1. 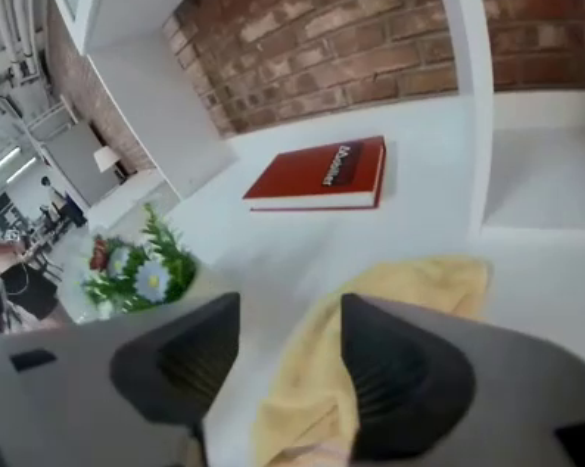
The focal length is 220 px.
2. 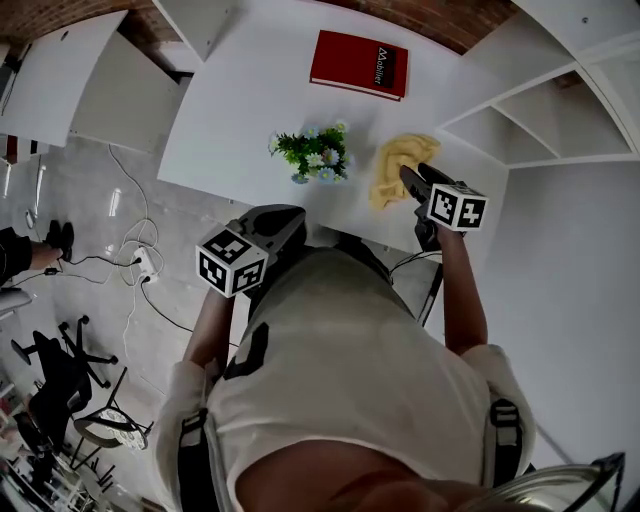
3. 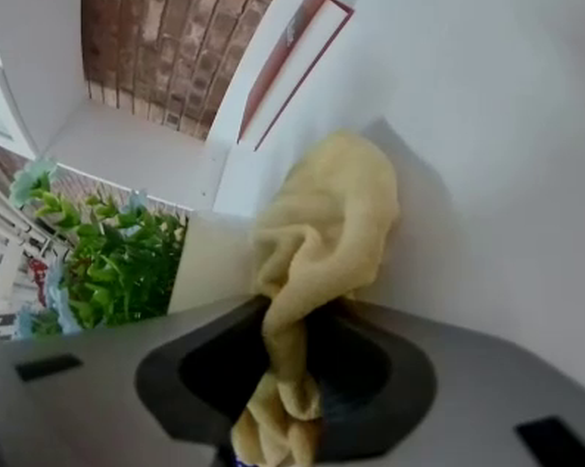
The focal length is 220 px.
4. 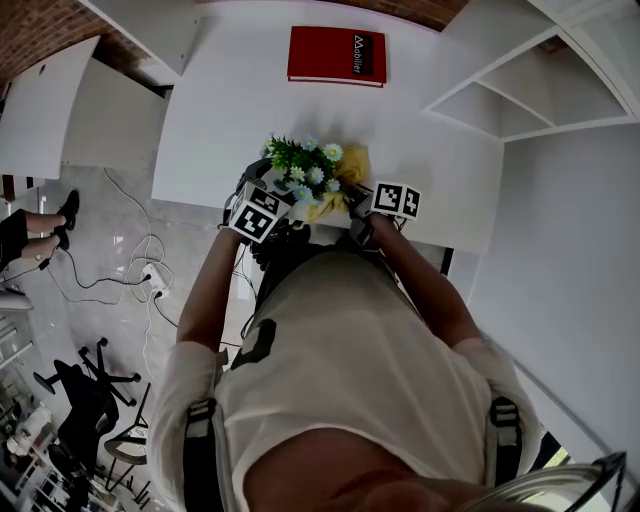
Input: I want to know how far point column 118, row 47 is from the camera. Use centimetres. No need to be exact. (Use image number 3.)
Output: about 38 cm
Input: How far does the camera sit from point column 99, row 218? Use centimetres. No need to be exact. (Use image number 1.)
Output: about 115 cm
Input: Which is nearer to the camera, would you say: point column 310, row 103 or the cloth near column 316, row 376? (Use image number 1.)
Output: the cloth near column 316, row 376
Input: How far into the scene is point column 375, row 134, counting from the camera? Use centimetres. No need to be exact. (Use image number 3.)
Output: about 13 cm
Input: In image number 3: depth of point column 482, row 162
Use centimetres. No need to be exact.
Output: about 7 cm
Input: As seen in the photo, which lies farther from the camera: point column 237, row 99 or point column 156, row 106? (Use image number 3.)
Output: point column 156, row 106
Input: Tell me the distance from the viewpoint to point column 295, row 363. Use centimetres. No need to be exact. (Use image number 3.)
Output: about 10 cm
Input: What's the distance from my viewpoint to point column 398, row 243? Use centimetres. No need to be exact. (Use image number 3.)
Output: about 10 cm
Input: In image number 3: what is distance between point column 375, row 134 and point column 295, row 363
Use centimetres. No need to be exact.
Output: about 14 cm
